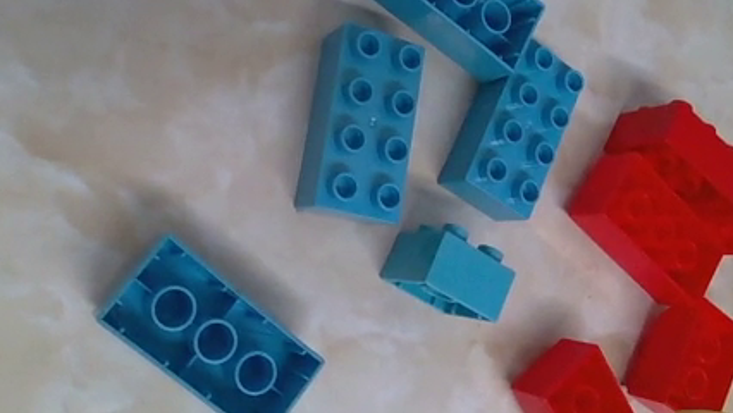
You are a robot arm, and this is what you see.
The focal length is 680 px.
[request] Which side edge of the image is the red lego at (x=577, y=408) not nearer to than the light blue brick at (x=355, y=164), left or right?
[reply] left
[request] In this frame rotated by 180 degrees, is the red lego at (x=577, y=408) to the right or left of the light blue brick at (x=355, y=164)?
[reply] left
